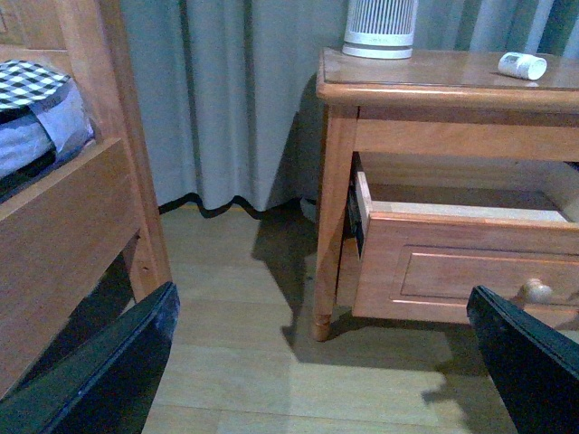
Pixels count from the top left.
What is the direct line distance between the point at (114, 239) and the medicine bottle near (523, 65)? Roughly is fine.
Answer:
Looks like 59 cm.
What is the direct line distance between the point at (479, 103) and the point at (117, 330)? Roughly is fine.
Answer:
Looks like 46 cm.
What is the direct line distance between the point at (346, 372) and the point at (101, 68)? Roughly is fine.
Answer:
Looks like 60 cm.
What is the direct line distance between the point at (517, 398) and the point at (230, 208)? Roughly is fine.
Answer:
Looks like 108 cm.
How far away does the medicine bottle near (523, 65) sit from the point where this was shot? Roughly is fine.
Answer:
That's 46 cm.
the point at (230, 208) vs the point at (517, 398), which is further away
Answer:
The point at (230, 208) is further away.
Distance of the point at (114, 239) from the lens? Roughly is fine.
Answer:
Roughly 51 cm.
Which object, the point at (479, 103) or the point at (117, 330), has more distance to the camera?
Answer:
It would be the point at (479, 103).
